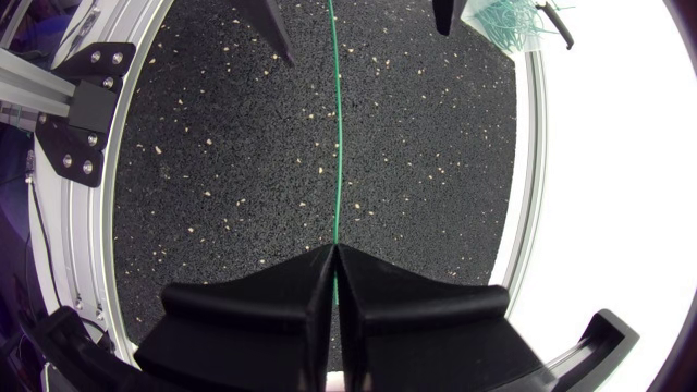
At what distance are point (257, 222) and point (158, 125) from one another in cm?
15.5

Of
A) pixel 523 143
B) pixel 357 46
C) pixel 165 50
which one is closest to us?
pixel 165 50

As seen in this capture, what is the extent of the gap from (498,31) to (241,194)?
1.652 ft

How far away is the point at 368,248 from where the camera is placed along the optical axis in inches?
11.49

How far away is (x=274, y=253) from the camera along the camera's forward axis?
0.842 feet

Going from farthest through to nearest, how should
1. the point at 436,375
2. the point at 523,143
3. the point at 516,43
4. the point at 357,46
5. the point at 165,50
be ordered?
1. the point at 523,143
2. the point at 516,43
3. the point at 357,46
4. the point at 165,50
5. the point at 436,375

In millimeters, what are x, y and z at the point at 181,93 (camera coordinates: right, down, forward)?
(-168, -96, 213)

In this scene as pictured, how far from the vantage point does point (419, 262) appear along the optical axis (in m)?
0.318

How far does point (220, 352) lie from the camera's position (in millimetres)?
31

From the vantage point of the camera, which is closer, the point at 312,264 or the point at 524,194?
the point at 312,264

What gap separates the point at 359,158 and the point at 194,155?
0.182 m

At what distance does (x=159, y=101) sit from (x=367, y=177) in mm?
254

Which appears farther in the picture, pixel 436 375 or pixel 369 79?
pixel 369 79

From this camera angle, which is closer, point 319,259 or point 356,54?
point 319,259

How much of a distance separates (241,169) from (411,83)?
0.234 metres

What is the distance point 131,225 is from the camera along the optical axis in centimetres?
20.2

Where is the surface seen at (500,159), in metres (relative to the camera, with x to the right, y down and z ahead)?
(0.281, -0.042, 0.363)

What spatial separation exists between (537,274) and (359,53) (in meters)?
0.548

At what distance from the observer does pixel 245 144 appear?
241 millimetres

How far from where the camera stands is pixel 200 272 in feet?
0.759

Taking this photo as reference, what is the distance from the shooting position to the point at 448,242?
333mm

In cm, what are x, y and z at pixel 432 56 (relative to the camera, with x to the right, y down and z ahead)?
(13.7, -18.3, 30.6)

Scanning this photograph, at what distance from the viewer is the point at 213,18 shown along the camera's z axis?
0.704 ft
